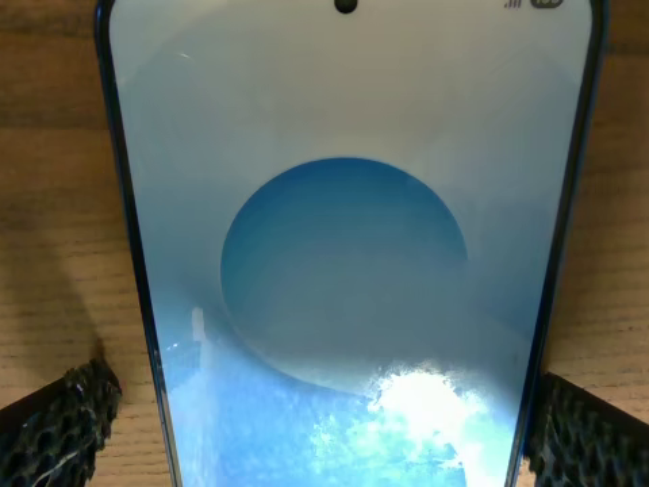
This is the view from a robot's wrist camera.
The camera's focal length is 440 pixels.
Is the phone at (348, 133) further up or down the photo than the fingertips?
up
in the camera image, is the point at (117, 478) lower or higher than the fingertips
lower
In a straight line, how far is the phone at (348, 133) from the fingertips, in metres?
0.058 m
